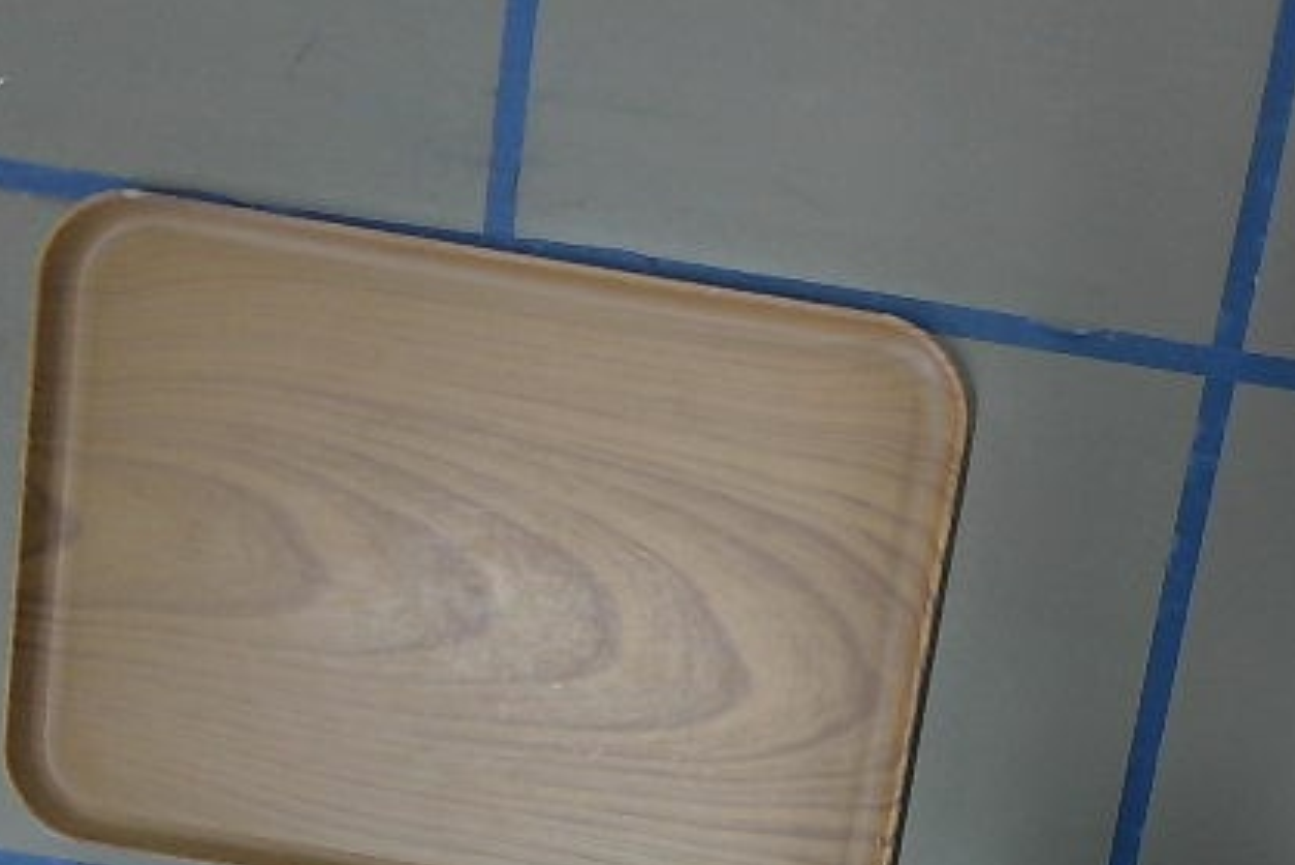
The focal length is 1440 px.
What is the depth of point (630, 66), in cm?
46.8
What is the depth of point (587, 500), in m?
0.49
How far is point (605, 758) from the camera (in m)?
0.50
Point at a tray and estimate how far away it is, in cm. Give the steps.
Location: (460, 575)
Opposite edges: (27, 501), (928, 653)
Span in the image = sqrt((928 - 27)^2 + (653 - 501)^2) = 914 px
True span: about 31.5 cm
Distance = focal length * true span / span in the image = 1440 * 31.5 / 914 = 49.6 cm
